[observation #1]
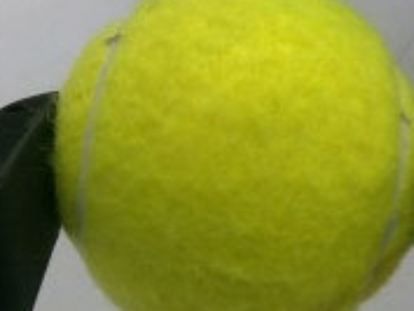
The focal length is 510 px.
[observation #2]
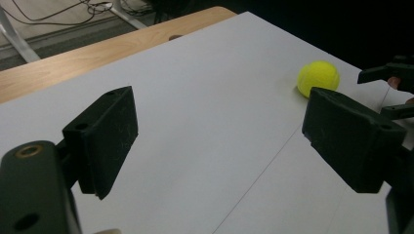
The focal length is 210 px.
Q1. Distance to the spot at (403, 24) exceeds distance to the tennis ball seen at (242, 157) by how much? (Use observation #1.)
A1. Relative to the camera, the spot at (403, 24) is deeper than the tennis ball seen at (242, 157) by 34.1 centimetres.

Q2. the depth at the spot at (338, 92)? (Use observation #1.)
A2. Measured from the camera, the spot at (338, 92) is 6.2 centimetres away.

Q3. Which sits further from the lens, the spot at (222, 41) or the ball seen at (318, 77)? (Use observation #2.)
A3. In terms of distance to the camera, between the ball seen at (318, 77) and the spot at (222, 41) the larger belongs to the spot at (222, 41).

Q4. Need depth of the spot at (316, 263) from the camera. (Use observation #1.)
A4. In camera coordinates, the spot at (316, 263) has a depth of 6.3 centimetres.

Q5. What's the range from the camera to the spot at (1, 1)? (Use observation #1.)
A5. From the lens, the spot at (1, 1) is about 35.3 centimetres away.

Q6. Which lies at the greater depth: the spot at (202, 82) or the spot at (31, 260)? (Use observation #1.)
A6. Between the spot at (31, 260) and the spot at (202, 82), the one that lies farther from the camera is the spot at (31, 260).

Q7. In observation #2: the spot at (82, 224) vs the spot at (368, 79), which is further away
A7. Of the spot at (82, 224) and the spot at (368, 79), the more distant from the viewpoint is the spot at (368, 79).

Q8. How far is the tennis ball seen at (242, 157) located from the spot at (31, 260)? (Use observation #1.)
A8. Going straight from the tennis ball seen at (242, 157) to the spot at (31, 260) covers 4.5 centimetres.

